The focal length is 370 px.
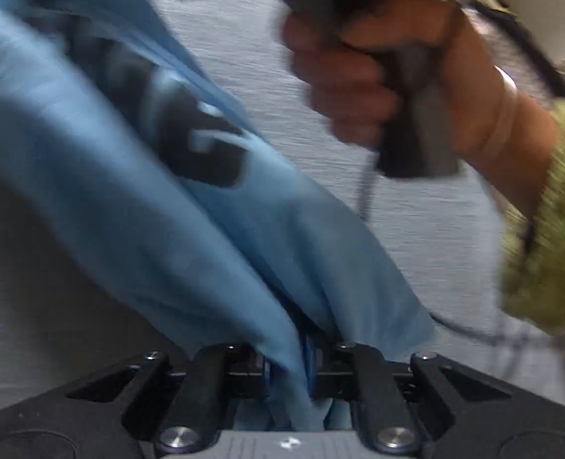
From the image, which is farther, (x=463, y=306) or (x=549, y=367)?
(x=549, y=367)

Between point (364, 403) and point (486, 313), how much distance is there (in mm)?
309

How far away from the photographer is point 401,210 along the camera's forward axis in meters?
0.30

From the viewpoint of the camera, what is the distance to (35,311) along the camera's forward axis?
139 millimetres

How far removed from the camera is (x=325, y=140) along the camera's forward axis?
0.941 feet

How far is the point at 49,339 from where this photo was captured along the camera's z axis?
13.8cm

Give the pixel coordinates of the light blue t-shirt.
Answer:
(128, 183)

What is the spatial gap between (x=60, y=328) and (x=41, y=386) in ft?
0.10

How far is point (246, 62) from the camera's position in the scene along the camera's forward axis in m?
0.28

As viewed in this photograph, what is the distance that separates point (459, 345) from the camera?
0.894 ft

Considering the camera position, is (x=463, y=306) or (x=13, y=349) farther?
(x=463, y=306)

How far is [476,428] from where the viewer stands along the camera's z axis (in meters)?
0.06

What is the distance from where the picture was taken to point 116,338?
0.16 m

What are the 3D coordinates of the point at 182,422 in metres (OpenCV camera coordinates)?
(-0.019, 0.037, 0.061)

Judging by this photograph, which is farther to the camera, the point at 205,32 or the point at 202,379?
the point at 205,32

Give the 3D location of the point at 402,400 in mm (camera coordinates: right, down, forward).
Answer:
(25, 36, 68)

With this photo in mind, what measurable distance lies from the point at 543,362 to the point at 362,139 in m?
0.40

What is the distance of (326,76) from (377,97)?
0.90 inches
